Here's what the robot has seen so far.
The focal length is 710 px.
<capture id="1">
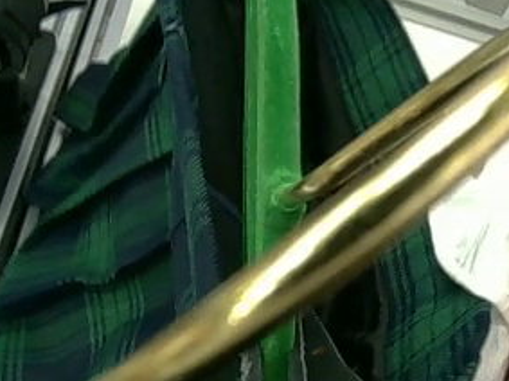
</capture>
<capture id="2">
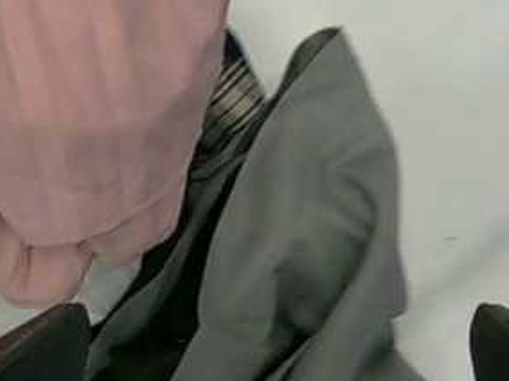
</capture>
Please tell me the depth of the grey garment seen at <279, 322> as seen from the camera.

14.9 inches

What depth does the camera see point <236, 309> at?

13.9 inches

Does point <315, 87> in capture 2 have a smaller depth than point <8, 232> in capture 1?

Yep

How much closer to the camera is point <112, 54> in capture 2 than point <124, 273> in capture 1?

6.4 inches

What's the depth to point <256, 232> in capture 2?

14.3 inches

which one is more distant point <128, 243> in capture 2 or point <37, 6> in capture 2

Point <128, 243> in capture 2

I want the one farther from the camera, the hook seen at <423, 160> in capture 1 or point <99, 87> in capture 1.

Point <99, 87> in capture 1

